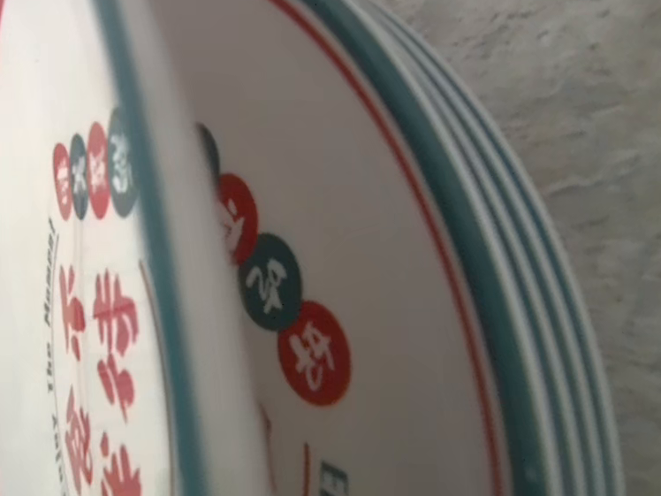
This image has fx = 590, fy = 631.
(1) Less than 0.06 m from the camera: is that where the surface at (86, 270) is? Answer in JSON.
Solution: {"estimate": false}
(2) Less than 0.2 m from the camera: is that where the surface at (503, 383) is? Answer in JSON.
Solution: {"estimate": true}
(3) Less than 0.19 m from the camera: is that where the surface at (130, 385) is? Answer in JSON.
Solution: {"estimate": true}
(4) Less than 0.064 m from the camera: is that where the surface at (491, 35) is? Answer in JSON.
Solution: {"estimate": false}
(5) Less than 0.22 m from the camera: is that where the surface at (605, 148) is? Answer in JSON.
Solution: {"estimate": true}
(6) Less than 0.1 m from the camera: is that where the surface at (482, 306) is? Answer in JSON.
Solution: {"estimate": true}
